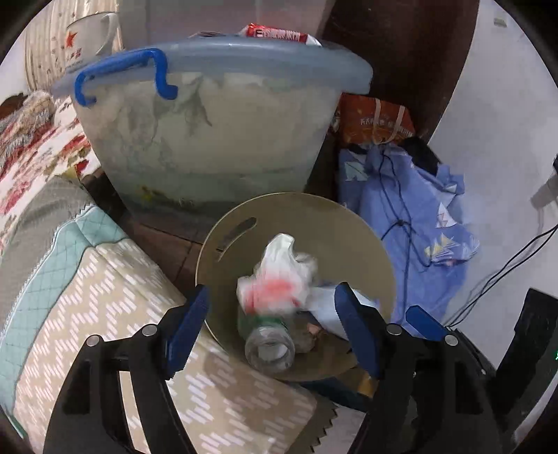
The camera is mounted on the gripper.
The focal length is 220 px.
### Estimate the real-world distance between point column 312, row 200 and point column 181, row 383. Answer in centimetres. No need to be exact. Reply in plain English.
About 24 centimeters, straight-line.

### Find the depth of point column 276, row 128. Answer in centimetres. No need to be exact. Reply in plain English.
It's roughly 19 centimeters from the lens.

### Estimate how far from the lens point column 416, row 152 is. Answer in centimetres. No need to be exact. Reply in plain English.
55 centimeters or so.

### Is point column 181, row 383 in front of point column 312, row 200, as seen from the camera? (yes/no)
Yes.

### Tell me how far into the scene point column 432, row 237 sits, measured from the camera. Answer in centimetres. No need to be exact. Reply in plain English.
I'd say 44 centimeters.

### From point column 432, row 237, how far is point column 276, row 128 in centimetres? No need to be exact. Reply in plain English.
Estimated: 49 centimeters.

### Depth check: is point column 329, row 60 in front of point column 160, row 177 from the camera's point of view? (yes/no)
Yes.

